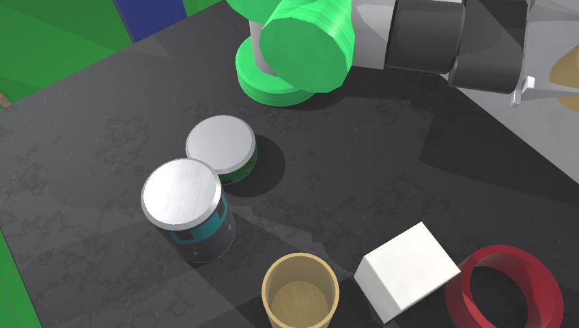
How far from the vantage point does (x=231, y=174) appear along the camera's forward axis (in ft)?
1.54

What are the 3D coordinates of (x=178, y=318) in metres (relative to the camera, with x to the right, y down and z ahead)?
(-0.116, 0.160, 0.416)

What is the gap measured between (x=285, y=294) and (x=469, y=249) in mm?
212

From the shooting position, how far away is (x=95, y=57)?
186.0 cm

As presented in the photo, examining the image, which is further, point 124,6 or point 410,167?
point 124,6

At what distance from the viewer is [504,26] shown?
1.200 ft

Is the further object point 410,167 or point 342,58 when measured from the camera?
point 410,167

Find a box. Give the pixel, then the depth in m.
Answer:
(404, 271), 0.359 m

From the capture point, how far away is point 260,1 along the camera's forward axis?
41.3cm

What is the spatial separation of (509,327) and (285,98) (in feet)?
1.19

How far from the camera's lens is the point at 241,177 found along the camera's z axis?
0.49 meters

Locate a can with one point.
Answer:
[189,209]

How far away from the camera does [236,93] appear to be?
1.845ft

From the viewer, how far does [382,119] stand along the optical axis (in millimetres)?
537

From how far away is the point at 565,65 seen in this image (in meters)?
0.38

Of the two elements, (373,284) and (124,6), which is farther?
(124,6)

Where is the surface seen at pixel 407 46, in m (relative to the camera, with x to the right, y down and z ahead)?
(0.110, -0.110, 0.372)

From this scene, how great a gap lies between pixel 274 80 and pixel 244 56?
6.2 centimetres

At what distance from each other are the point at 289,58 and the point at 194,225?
0.19 m
